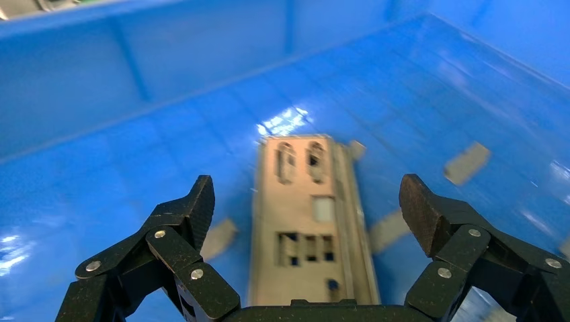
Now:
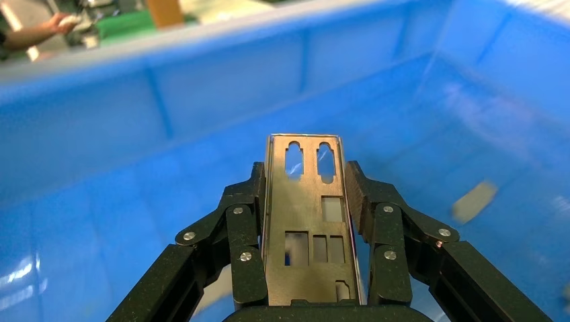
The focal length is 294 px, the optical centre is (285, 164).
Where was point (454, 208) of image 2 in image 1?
[445, 170]
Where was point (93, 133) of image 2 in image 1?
[57, 96]
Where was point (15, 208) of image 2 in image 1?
out of view
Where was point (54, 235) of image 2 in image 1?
[17, 205]
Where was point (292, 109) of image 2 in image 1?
[277, 75]
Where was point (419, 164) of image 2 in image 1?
[410, 127]
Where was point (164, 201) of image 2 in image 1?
[138, 169]
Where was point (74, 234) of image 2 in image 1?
[40, 203]
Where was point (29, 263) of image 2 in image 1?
out of view
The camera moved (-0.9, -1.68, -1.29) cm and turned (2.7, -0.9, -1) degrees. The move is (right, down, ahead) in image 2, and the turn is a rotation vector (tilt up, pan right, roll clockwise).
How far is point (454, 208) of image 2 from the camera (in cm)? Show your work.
Same point in image 1: (445, 170)
Lens distortion: small
Corrected for the turn = (445, 170) rotated by (-2.7, 0.9, 1) degrees = (451, 187)
Disparity in y = 187 − 208 = -21 px
Pixels from centre = 187 − 164 = 23 px
Depth = (focal length × move down − pixels from centre × move ahead) ÷ disparity = (294 × (-1.68) − 23 × (-1.29)) ÷ (-21) = (-493.92 − (-29.67)) ÷ (-21) = -464.25 ÷ (-21) = 22.1 cm
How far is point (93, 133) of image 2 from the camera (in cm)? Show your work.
Same point in image 1: (57, 96)
Lens distortion: small
Corrected for the turn = (57, 96) rotated by (-2.7, 0.9, 1) degrees = (68, 107)
Disparity in y = 107 − 133 = -26 px
Pixels from centre = 107 − 164 = -57 px
Depth = (focal length × move down − pixels from centre × move ahead) ÷ disparity = (294 × (-1.68) − (-57) × (-1.29)) ÷ (-26) = (-493.92 − 73.53) ÷ (-26) = -567.45 ÷ (-26) = 21.8 cm
